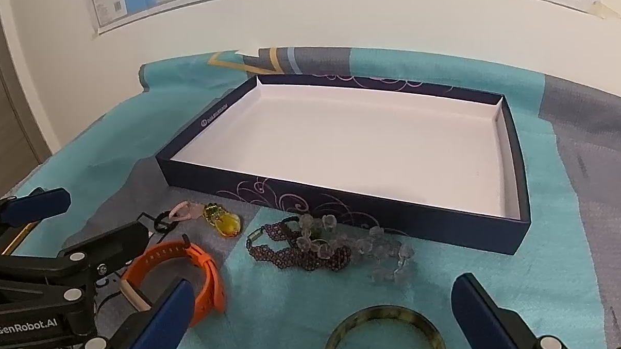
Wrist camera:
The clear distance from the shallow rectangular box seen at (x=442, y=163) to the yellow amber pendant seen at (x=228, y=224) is 1.1 centimeters.
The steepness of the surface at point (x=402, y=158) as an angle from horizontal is 1°.
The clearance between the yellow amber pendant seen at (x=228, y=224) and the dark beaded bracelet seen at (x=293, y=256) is 0.9 centimeters.
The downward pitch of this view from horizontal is 38°.
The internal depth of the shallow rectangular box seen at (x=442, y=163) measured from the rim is 2.8 centimeters.
